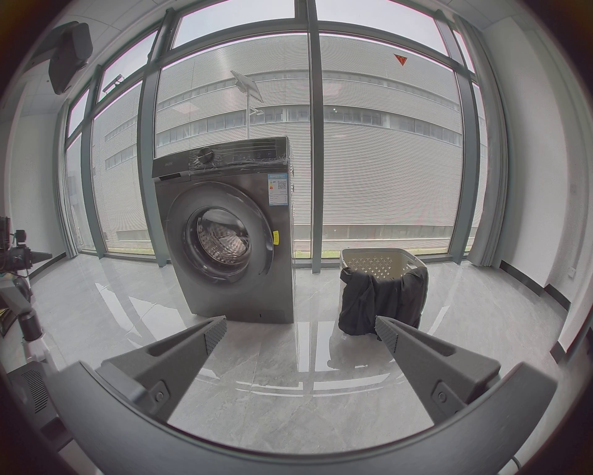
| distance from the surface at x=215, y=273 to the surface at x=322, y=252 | 35 inches |
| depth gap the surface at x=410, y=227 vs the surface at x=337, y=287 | 8 inches |
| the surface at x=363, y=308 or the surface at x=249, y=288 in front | the surface at x=363, y=308 |
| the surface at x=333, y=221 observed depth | 49 inches |
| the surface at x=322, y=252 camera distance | 53 inches |
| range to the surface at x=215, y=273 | 26 inches |
